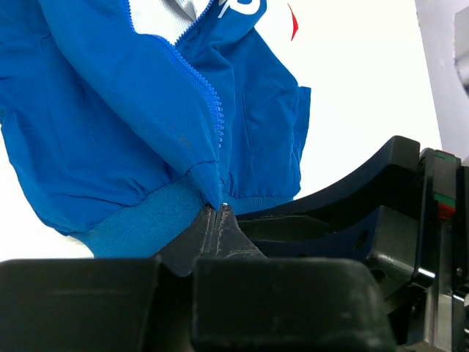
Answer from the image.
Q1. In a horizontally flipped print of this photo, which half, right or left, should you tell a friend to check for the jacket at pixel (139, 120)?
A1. right

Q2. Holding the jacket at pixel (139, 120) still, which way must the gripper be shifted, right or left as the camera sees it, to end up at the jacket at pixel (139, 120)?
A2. left

